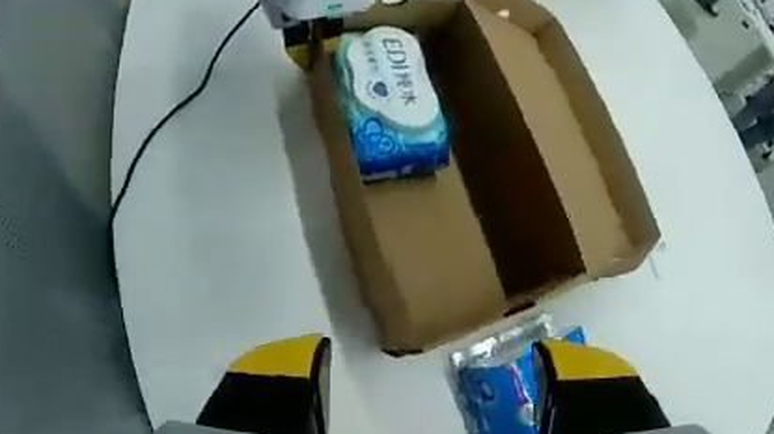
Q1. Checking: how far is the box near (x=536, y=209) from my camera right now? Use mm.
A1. 322 mm

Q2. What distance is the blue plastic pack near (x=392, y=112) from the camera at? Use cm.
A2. 31.2 cm

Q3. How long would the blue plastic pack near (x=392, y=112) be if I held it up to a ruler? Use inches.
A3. 5.2 in

